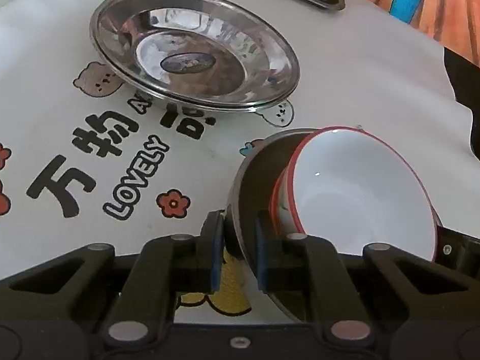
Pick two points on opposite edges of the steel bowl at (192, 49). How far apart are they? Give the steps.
Physical span ≈ 16.4 cm
Edges: (91, 19), (298, 79)
Span in pixels = √((298 − 91)² + (79 − 19)²) = 216 px
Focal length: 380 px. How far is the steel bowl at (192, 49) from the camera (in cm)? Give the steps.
Distance = focal length × physical span ÷ span in pixels = 380 × 16.4 ÷ 216 = 28.9 cm
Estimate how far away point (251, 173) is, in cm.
16.5
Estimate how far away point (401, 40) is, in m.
0.55
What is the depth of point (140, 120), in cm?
25.1
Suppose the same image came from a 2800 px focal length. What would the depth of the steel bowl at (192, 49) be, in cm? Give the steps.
Distance = focal length × physical span ÷ span in pixels = 2800 × 16.4 ÷ 216 = 212.6 cm
